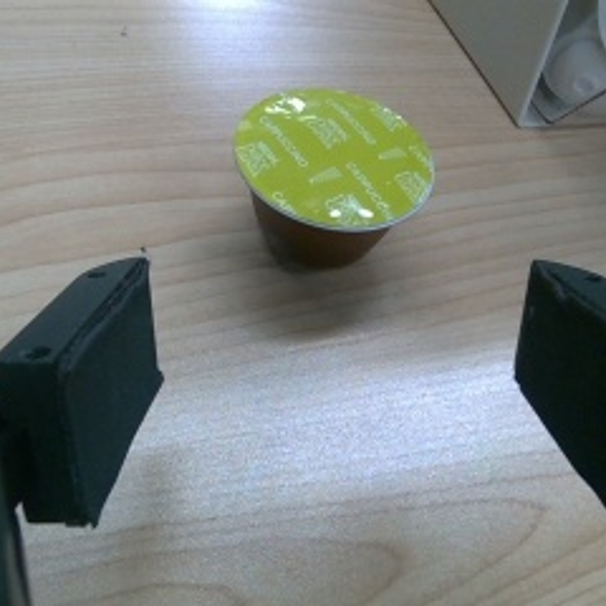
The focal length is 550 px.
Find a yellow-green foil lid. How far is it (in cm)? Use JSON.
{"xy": [334, 157], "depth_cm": 14.3}
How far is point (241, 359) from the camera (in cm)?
14.8
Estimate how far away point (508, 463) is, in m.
0.142
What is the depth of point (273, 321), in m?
0.156
